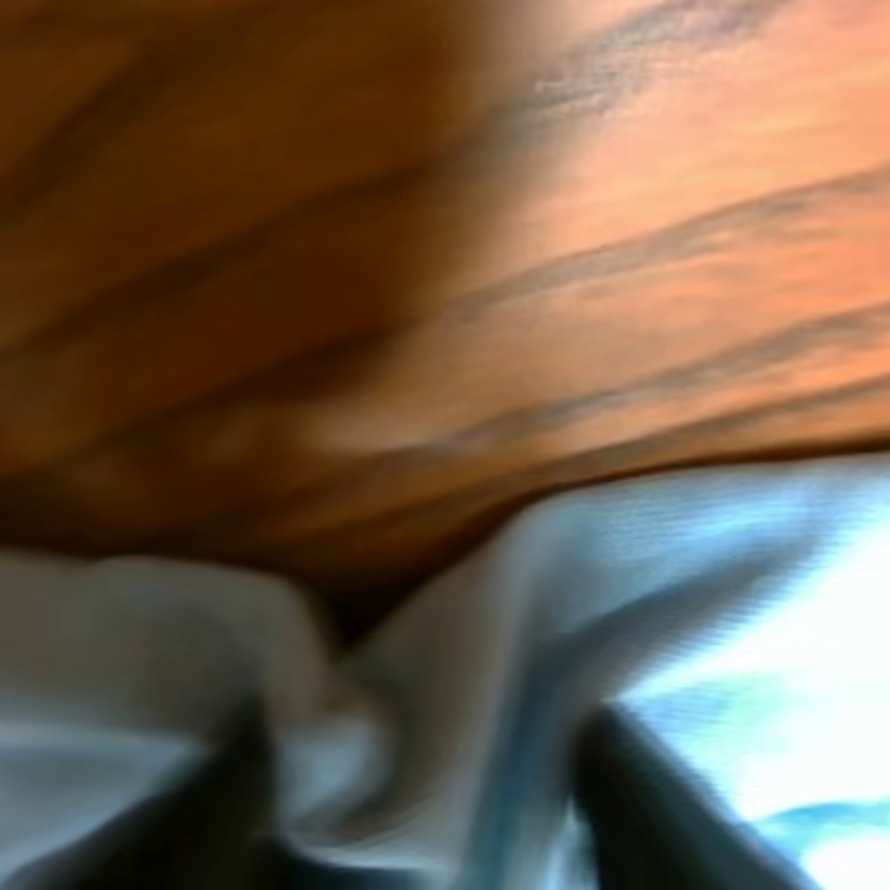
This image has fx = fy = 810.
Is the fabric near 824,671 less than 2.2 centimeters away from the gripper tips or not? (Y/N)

N

